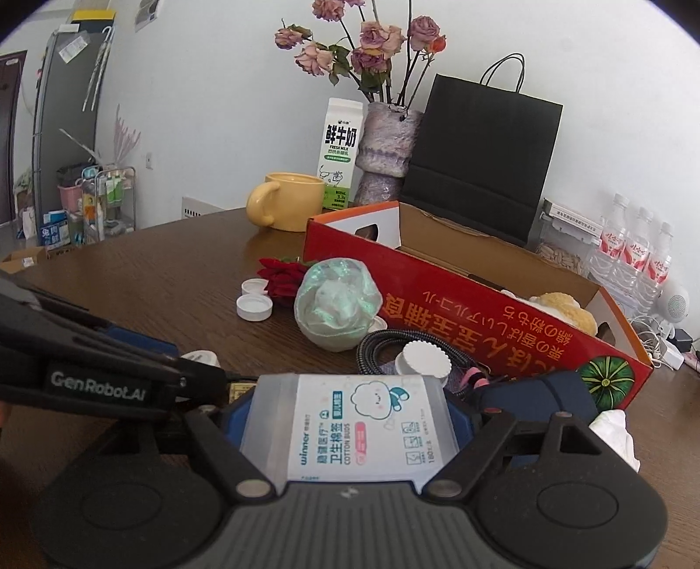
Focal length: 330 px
The z-distance from the camera to the point at column 391, row 88 is 22.5 inches.
The z-distance from the camera to the point at column 205, row 289 is 11.1 inches.
The z-distance from the camera to the open red cardboard box at column 481, row 315 is 9.3 inches.
The z-distance from the camera to the point at column 158, row 484 is 2.0 inches.
The z-distance from the camera to the point at column 492, row 263 is 16.8 inches.
The z-distance from the camera to the point at column 221, row 522 is 1.8 inches.
Comparing the point at column 391, row 240 with the point at column 211, row 296, the object at greater depth is the point at column 391, row 240.
